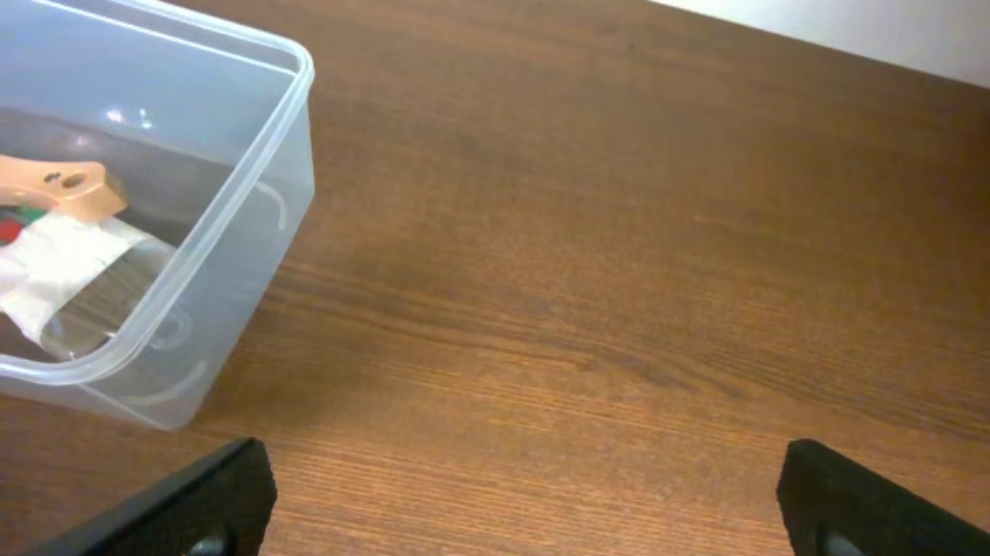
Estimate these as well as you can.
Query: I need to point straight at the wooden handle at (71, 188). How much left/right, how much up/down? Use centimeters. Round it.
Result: left: 21, up: 0
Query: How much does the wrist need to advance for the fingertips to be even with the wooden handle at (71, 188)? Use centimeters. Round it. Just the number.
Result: 16
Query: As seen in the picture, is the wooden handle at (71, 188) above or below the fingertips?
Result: above
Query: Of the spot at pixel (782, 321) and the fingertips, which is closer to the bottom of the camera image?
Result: the fingertips
